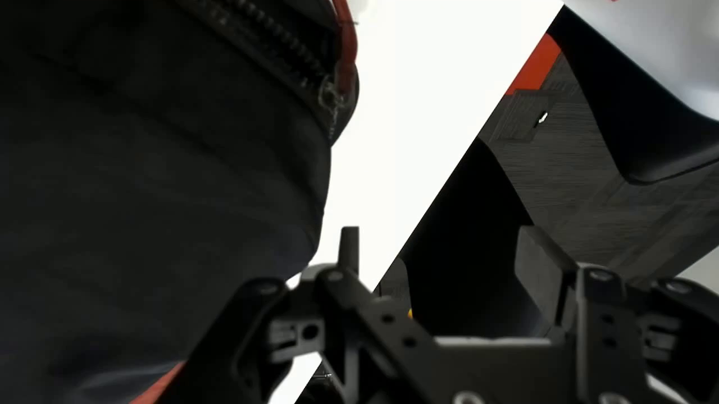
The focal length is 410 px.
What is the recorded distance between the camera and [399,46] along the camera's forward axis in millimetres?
320

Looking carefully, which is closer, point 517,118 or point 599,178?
point 517,118

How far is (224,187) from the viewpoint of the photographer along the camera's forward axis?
0.196 m

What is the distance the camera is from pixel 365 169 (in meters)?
0.410

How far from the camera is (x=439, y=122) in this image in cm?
38.6

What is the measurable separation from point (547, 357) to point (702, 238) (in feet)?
11.395

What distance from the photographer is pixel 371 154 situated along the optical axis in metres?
0.397

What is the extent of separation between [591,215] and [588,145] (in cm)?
60.8

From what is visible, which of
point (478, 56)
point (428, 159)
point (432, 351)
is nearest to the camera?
point (432, 351)

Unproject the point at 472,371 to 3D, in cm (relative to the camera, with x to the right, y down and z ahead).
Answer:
(2.3, 3.5, 8.6)

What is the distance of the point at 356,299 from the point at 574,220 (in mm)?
2456

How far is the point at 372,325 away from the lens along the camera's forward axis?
0.301 feet

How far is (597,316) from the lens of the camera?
95 millimetres

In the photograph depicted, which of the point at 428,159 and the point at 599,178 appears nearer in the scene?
the point at 428,159

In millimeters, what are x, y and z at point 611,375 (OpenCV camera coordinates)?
(45, 31, 75)

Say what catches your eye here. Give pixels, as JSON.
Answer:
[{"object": "red cord", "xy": [346, 50]}, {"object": "bag", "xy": [140, 196]}]

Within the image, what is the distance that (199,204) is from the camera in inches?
7.78

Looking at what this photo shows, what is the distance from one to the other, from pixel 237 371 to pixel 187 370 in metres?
0.011
